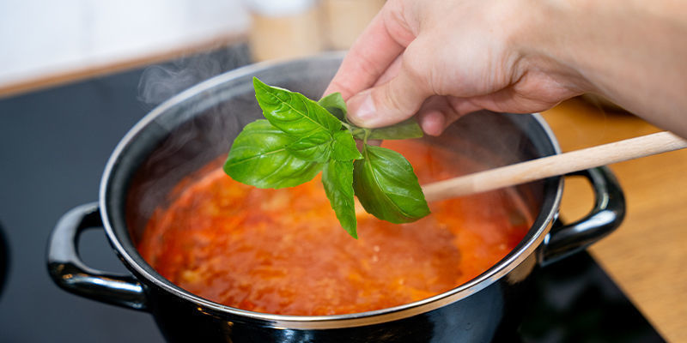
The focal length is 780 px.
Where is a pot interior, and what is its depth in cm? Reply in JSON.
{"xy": [235, 105], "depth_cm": 47.7}
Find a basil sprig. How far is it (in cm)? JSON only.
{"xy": [327, 153], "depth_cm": 35.5}
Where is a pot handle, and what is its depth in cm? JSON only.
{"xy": [83, 273], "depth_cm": 36.8}
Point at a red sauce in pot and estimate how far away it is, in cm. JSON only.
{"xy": [317, 250], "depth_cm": 43.4}
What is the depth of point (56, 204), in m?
0.529
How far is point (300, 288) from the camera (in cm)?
40.8
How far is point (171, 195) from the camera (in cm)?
49.2
